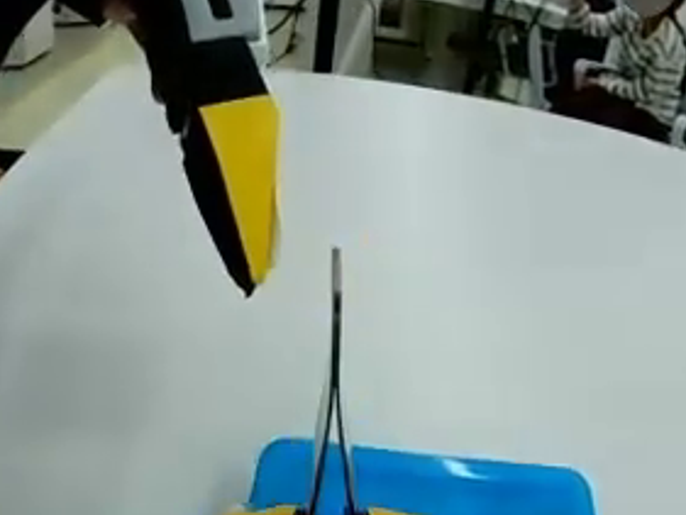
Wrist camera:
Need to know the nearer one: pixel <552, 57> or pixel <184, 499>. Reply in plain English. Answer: That would be pixel <184, 499>.
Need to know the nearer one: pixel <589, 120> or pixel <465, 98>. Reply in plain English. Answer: That would be pixel <465, 98>.
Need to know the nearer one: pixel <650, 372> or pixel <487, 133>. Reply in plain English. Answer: That would be pixel <650, 372>.
